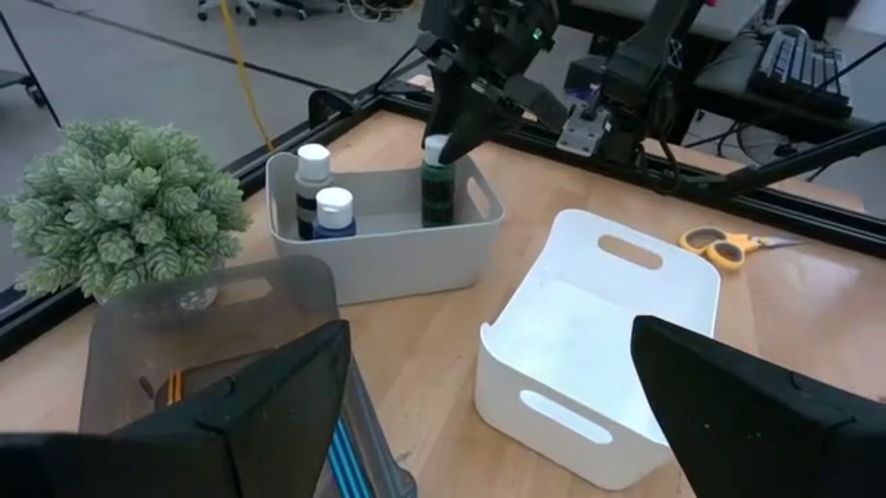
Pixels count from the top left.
Is the white cap at column 334, row 198 to be moved right or left in the image to line up with the gripper, which stays still?
Answer:
right
Judging by the picture, is the gripper right of the bottle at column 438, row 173 or left of it?
Answer:
right
